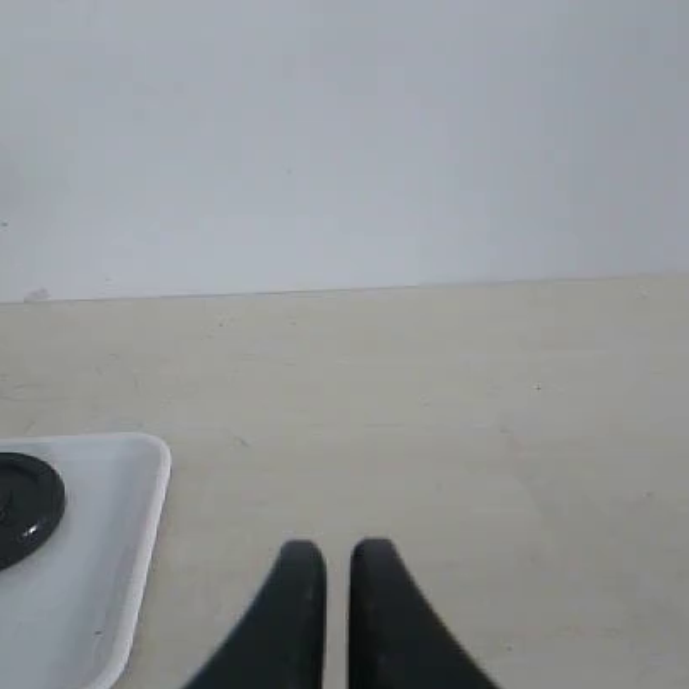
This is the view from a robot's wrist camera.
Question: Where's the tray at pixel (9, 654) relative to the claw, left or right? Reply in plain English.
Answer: The tray at pixel (9, 654) lies to the gripper's left.

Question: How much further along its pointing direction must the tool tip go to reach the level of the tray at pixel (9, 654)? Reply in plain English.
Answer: Moving straight along its axis, the tool tip reaches the level of the tray at pixel (9, 654) after 19.7 cm.

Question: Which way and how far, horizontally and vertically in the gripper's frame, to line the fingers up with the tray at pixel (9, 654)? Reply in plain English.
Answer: To center the tray at pixel (9, 654) on the tool axis, the gripper moves 14.2 cm to the left and 16.8 cm down.

